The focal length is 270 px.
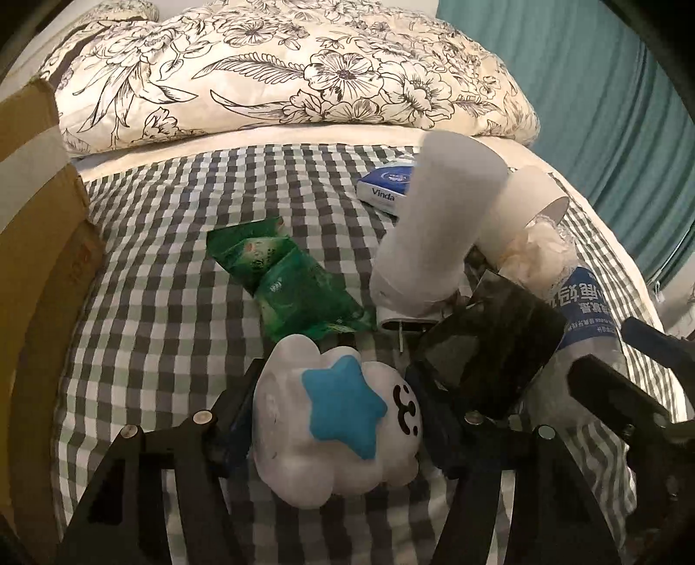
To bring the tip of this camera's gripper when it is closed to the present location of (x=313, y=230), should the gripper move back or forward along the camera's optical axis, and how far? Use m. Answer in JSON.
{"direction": "forward", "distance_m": 0.043}

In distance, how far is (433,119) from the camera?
322 millimetres

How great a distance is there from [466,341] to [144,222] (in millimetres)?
229

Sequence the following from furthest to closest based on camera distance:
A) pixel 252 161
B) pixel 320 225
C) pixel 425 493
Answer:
pixel 252 161, pixel 320 225, pixel 425 493

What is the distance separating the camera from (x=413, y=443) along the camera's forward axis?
0.072 meters

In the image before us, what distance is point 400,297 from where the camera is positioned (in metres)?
0.118

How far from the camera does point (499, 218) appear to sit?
0.436ft

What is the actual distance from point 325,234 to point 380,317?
0.232 feet

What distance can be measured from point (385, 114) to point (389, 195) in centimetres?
22.0

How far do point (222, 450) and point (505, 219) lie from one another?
17.1 centimetres

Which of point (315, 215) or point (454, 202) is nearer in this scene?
point (454, 202)

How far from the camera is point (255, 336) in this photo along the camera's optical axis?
0.415 ft

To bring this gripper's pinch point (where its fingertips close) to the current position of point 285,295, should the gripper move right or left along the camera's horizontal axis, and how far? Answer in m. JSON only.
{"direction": "left", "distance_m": 0.020}

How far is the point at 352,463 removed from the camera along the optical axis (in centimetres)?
6.1

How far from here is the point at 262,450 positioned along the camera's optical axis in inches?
2.81

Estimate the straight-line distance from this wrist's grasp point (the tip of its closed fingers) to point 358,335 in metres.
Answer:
0.020

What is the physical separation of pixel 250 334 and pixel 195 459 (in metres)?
0.078

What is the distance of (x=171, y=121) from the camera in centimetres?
22.6

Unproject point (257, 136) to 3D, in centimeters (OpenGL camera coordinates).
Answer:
(-9.3, 19.0, -26.3)

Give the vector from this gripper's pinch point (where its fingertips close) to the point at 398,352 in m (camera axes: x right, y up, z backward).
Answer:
(0.031, 0.008, 0.001)

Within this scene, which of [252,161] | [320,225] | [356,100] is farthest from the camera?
[356,100]

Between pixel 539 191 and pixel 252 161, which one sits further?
pixel 252 161

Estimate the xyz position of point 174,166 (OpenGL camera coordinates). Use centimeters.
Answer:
(-16.8, 13.6, -21.5)

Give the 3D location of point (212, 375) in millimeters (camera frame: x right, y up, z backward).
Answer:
(-58, -36, -112)

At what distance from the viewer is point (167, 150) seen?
24.6 cm

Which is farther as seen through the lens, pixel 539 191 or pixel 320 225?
pixel 320 225

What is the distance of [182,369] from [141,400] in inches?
1.12
